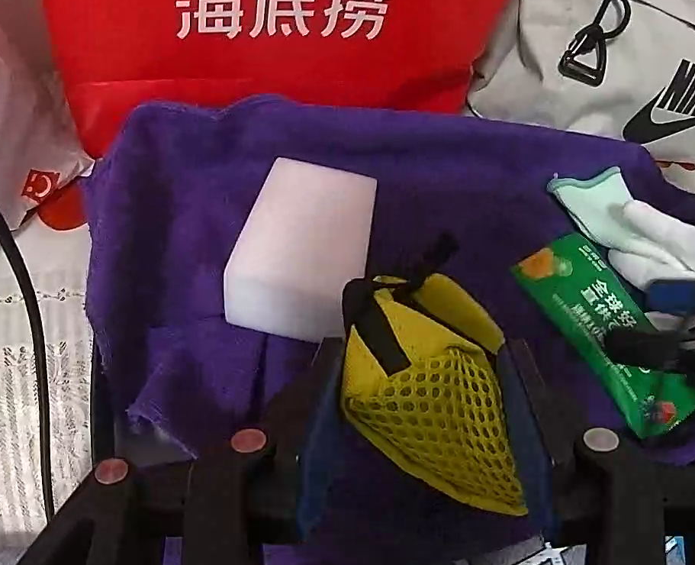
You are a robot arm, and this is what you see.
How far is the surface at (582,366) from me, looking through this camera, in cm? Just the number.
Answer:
21.6
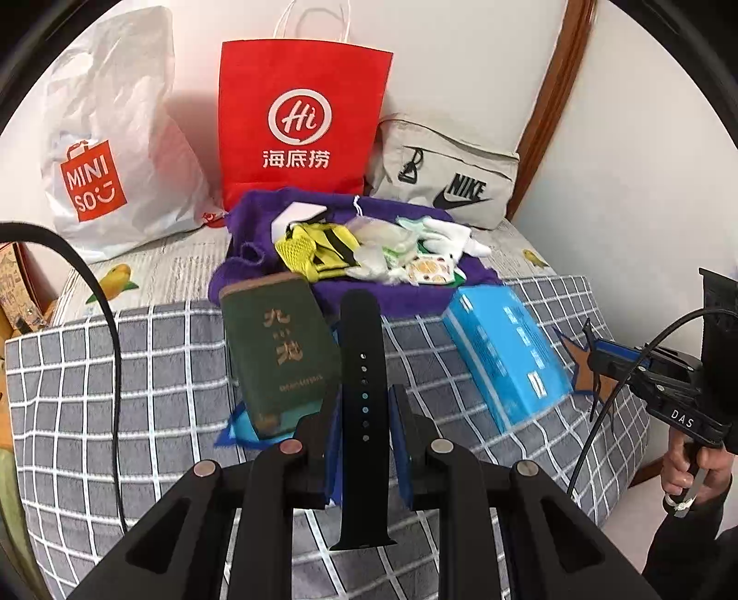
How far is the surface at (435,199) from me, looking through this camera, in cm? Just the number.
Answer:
44.6
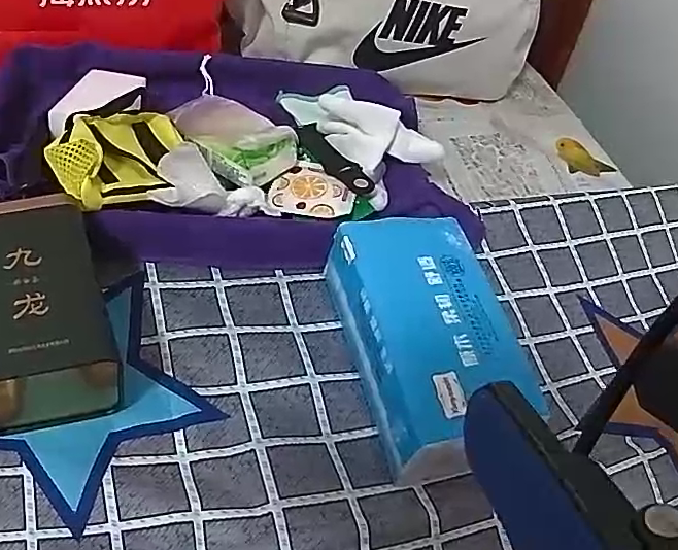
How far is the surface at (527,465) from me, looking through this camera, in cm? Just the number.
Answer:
9.8
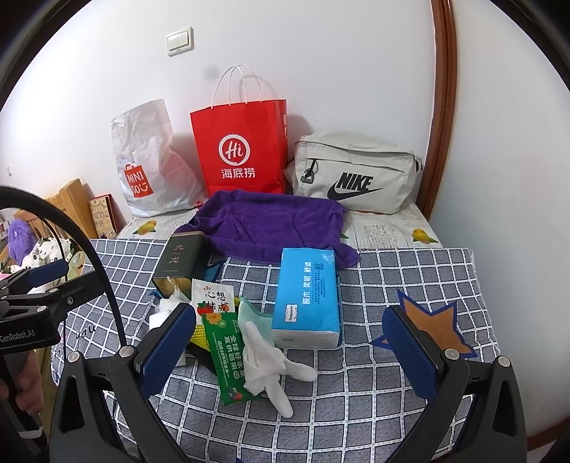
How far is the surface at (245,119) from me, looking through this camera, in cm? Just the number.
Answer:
45.2
